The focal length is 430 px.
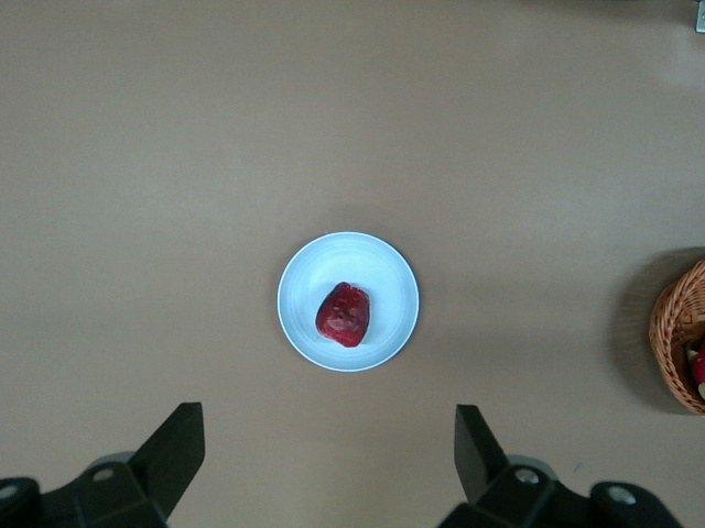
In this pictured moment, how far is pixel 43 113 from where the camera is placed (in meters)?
0.609

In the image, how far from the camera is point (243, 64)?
23.70 inches

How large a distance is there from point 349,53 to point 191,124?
248 mm

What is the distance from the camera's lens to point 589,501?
0.100m

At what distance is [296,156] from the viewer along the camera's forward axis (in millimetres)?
612

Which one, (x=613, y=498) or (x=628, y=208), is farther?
(x=628, y=208)

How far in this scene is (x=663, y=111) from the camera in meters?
0.604

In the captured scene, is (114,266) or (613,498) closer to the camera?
(613,498)

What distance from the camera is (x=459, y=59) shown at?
60.0 centimetres

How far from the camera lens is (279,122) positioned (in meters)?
0.608

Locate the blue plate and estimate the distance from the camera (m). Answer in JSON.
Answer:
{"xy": [388, 277], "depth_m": 0.613}

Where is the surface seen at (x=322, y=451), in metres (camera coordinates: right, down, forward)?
(-0.051, 0.278, 0.645)

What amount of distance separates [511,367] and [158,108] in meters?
0.640

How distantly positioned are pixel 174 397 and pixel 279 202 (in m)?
0.333

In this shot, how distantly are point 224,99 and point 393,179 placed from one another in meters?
0.268

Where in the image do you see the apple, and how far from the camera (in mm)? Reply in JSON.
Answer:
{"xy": [344, 314], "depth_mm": 541}

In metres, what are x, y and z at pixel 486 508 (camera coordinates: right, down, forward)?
(0.027, 0.050, 0.088)

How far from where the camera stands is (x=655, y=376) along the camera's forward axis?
63.2cm

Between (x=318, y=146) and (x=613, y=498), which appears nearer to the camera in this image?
(x=613, y=498)
